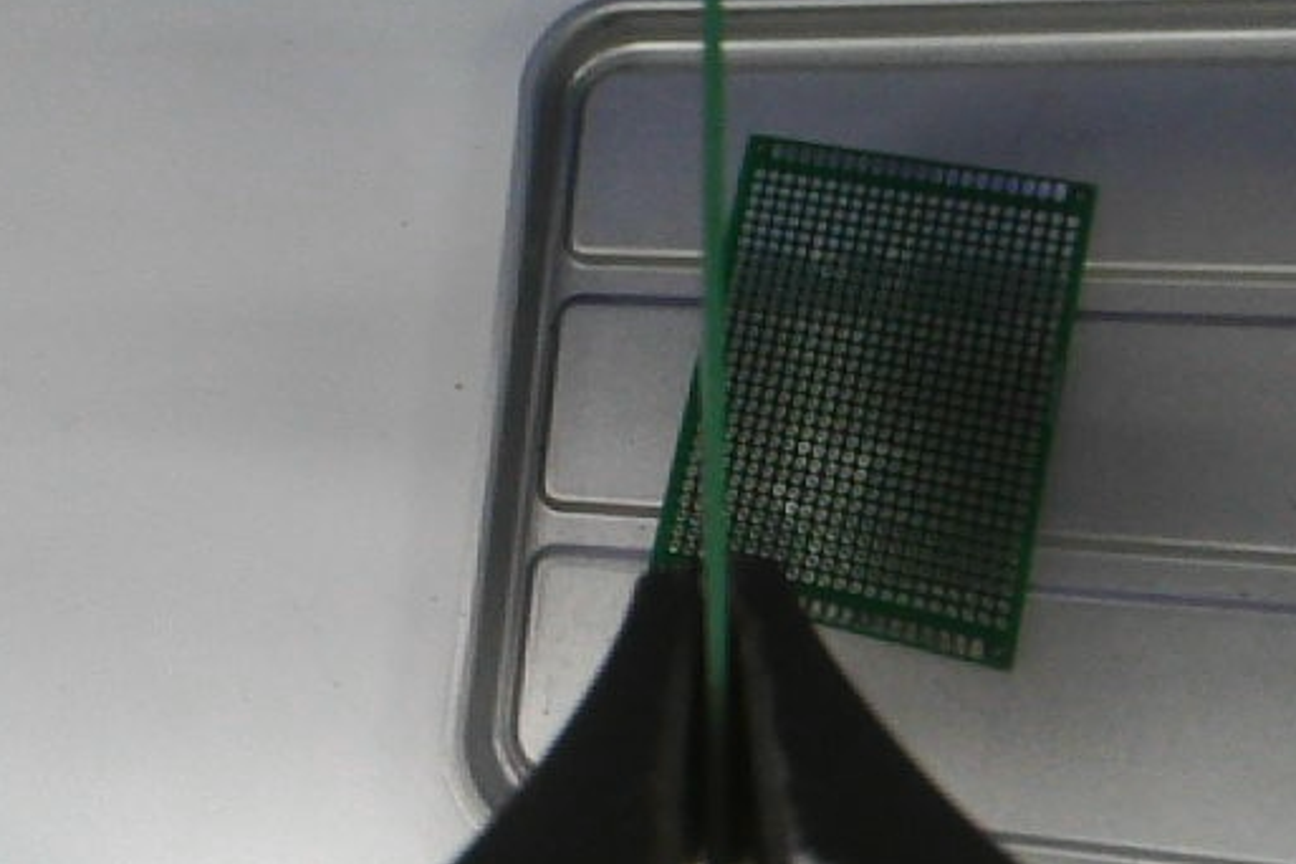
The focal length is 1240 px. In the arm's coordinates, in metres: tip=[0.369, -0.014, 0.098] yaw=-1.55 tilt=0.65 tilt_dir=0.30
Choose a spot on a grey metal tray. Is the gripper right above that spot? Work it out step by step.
Grey metal tray: at (1239, 741)
Spot straight below the gripper: (831, 659)
Error right in the image: about 0.060 m
Error up in the image: about -0.012 m
Image right, in the arm's axes = (cos(yaw), sin(yaw)) = (cos(-1.55), sin(-1.55)) = (0.021, -1.000)
Image up, in the arm's axes = (-sin(yaw), cos(yaw)) = (1.000, 0.021)
Move = error right * image right + error up * image up = 0.060 * (0.021, -1.000) + (-0.012) * (1.000, 0.021) = (-0.011, -0.060) m
New position = tip + move = (0.369, -0.014) + (-0.011, -0.060) = (0.358, -0.074) m
Length of the move = sqrt((-0.011)^2 + (-0.060)^2) = 0.061 m
Lined up (within 0.02 m)? 0.061 >= 0.02, so no
